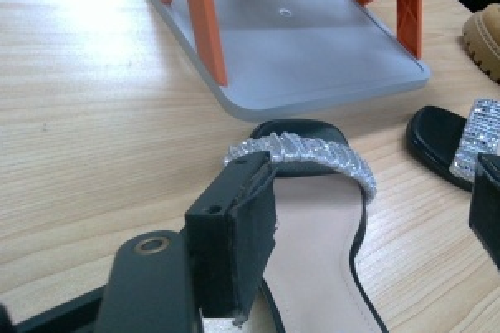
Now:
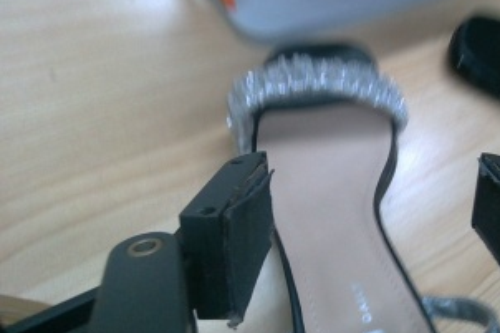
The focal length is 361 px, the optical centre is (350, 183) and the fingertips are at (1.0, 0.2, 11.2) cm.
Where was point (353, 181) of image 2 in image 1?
[331, 242]
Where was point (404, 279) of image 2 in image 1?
[381, 328]
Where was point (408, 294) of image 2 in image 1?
out of view
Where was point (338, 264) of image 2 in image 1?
[323, 314]
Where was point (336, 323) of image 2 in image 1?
out of view
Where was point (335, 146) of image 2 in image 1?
[314, 210]
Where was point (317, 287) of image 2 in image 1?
out of view
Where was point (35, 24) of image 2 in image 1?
[32, 80]
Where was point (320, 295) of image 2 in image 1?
out of view
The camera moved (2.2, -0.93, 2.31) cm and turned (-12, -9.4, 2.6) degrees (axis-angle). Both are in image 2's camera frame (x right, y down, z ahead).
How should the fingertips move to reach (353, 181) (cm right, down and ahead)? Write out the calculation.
Same point in image 1: (331, 242)
Lens distortion: small
Without the rotation = (331, 242) rotated by (12, 9.4, -2.6) degrees = (391, 165)
Disparity in x = 391 - 353 = 38 px
Pixels from centre = 391 - 350 = 41 px
Depth = (focal length · move right - pixels from centre · move ahead) / disparity = (361 · 2.2 - 41 · 2.31) / 38 = (794.2 - 94.71) / 38 = 699.49 / 38 = 18.4 cm
Right of the camera = (x - centre x) · depth / focal length = (353 - 350) · 18.4 / 361 = 0.2 cm
Down from the camera = (y - centre y) · depth / focal length = (181 - 183) · 18.4 / 361 = -0.1 cm
Offset = (right, down, depth) - fingertips = (0.2, -0.1, 18.4) - (1.0, 0.2, 11.2) = (-0.8, -0.3, 7.2) cm
Is that point where the fingertips would close? no
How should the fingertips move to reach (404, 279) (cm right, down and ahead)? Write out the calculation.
Same point in image 1: (381, 328)
Lens distortion: small
Without the rotation = (381, 328) rotated by (12, 9.4, -2.6) degrees = (443, 246)
Disparity in x = 443 - 404 = 39 px
Pixels from centre = 443 - 350 = 93 px
Depth = (focal length · move right - pixels from centre · move ahead) / disparity = (361 · 2.2 - 93 · 2.31) / 39 = (794.2 - 214.83) / 39 = 579.37 / 39 = 14.9 cm
Right of the camera = (x - centre x) · depth / focal length = (404 - 350) · 14.9 / 361 = 2.2 cm
Down from the camera = (y - centre y) · depth / focal length = (279 - 183) · 14.9 / 361 = 4.0 cm
Offset = (right, down, depth) - fingertips = (2.2, 4.0, 14.9) - (1.0, 0.2, 11.2) = (1.2, 3.8, 3.7) cm
Is that point where the fingertips would close? no
